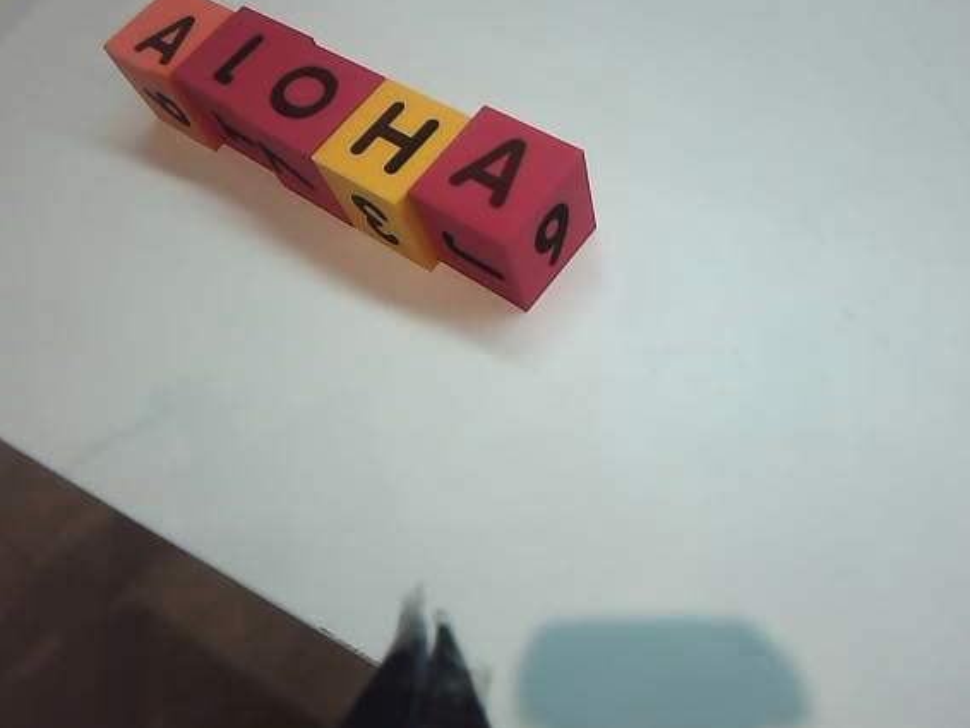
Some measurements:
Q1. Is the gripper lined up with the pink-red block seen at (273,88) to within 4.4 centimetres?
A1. no

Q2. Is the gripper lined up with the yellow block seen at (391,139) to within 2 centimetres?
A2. no

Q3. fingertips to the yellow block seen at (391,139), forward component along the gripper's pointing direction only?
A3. 9.9 inches

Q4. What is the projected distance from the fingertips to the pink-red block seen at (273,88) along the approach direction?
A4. 11.5 inches

